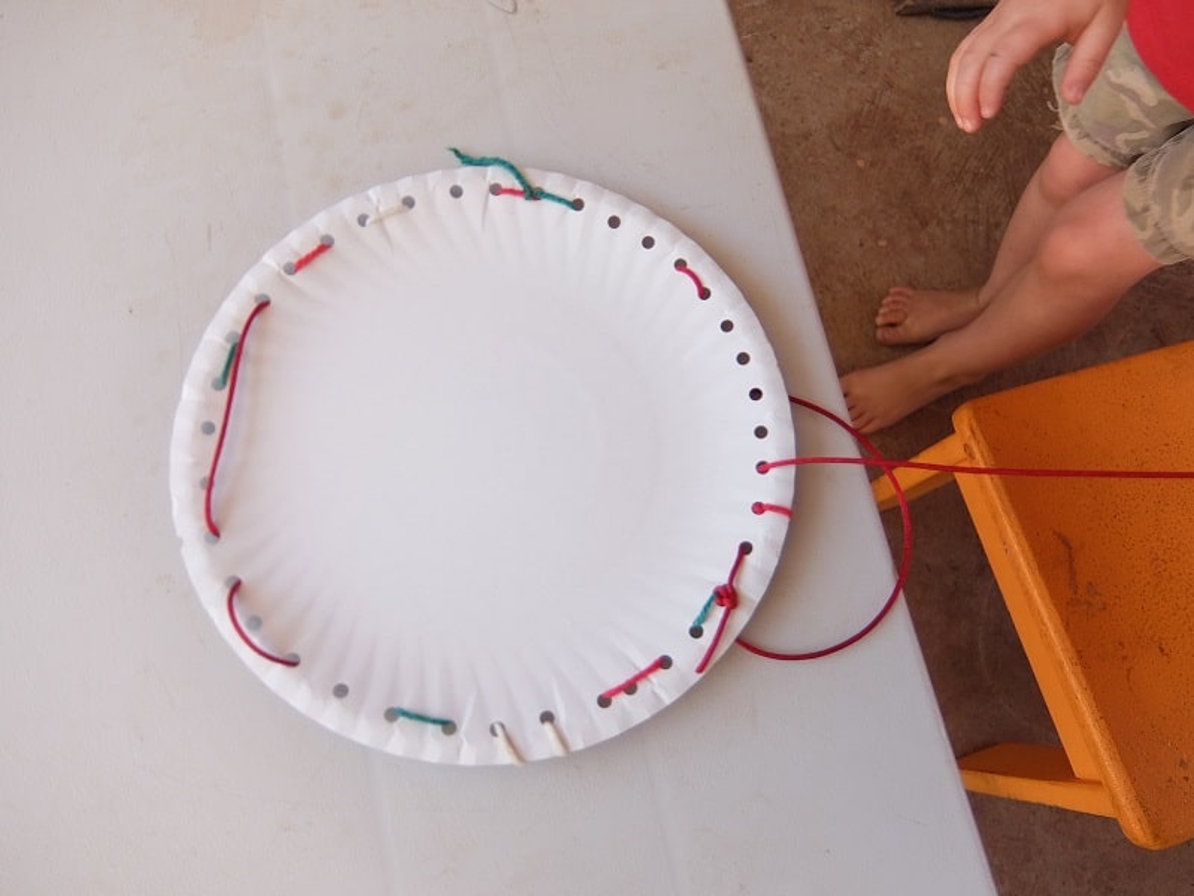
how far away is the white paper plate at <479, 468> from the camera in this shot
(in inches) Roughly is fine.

17

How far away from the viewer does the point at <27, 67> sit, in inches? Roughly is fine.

18

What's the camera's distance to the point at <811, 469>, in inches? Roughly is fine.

18

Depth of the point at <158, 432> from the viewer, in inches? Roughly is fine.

17

